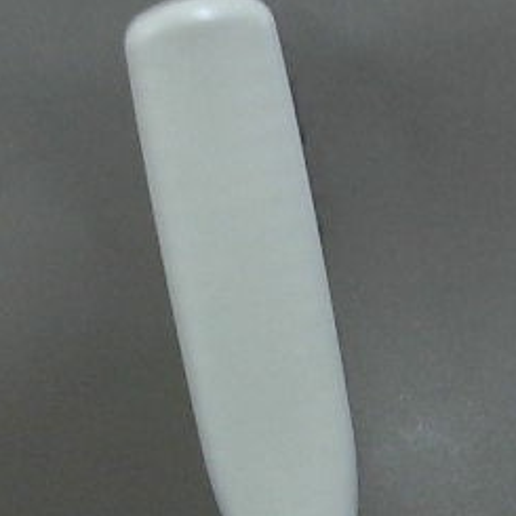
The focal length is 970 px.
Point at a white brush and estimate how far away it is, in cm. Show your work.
Position in the image: (222, 148)
Opposite edges: (180, 341), (331, 313)
Span in the image = sqrt((331 - 180)**2 + (341 - 313)**2) = 154 px
Actual span ~ 4.0 cm
Distance from the camera = focal length * actual span / span in the image = 970 * 4.0 / 154 = 25.2 cm
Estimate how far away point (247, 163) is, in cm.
25.0
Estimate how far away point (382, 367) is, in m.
0.302
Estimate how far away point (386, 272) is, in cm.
30.1
